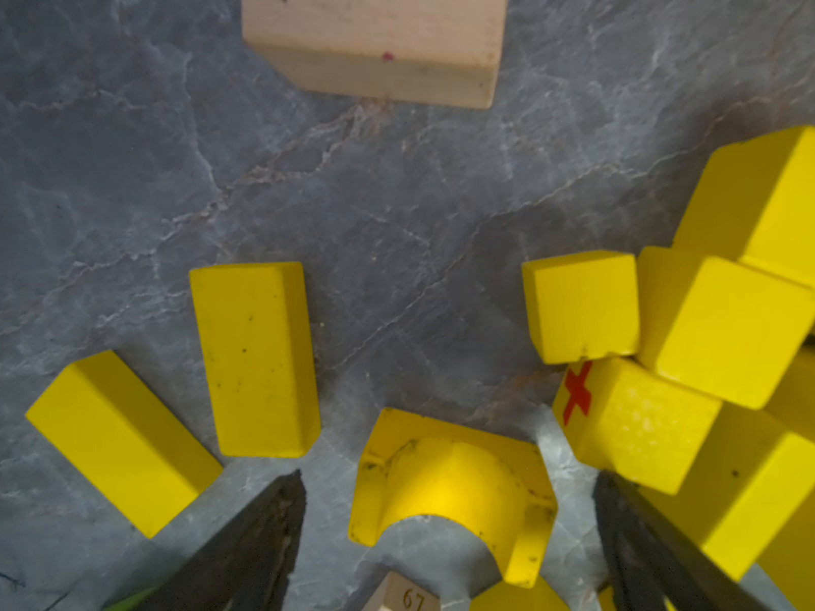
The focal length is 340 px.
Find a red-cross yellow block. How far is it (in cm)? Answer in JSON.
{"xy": [634, 421], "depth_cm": 8.9}
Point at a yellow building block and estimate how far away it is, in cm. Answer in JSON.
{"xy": [101, 416], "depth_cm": 12.0}
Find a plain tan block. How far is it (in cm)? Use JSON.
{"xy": [413, 52], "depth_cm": 7.7}
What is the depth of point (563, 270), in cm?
8.7
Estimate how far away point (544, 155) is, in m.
0.105
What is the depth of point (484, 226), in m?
0.111
